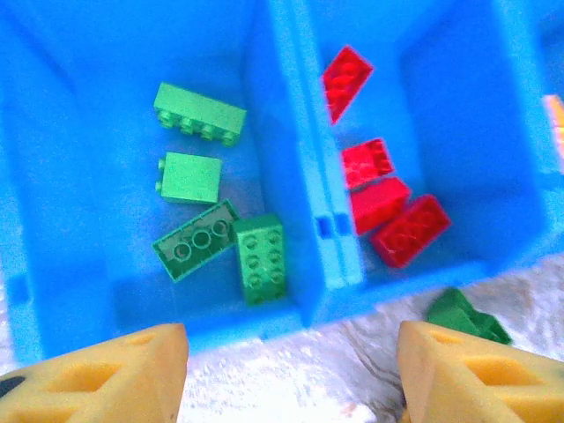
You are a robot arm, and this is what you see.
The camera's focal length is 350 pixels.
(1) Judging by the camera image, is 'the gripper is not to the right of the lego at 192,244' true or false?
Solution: false
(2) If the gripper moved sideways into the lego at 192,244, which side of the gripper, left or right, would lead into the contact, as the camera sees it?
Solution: left
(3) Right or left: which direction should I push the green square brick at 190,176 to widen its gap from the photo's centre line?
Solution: left
